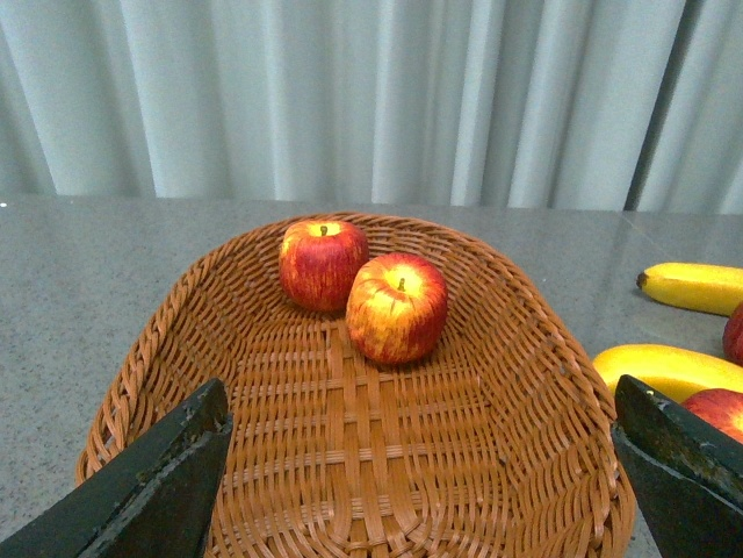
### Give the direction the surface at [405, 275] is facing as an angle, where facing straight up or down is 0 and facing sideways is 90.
about 25°

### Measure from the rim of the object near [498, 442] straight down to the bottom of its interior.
about 5.4 centimetres

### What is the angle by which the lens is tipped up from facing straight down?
about 62°

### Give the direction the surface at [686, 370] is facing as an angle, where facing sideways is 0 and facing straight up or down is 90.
about 74°

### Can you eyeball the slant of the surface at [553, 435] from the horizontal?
about 60°

